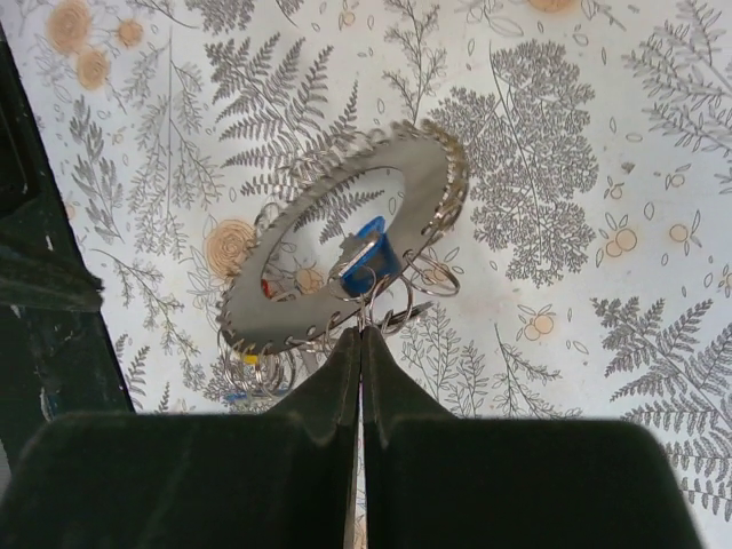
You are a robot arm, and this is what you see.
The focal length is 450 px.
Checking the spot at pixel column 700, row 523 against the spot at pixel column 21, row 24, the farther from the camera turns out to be the spot at pixel column 21, row 24.
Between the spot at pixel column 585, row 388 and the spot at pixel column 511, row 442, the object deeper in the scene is the spot at pixel column 585, row 388.
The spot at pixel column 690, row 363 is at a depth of 22.2 centimetres.
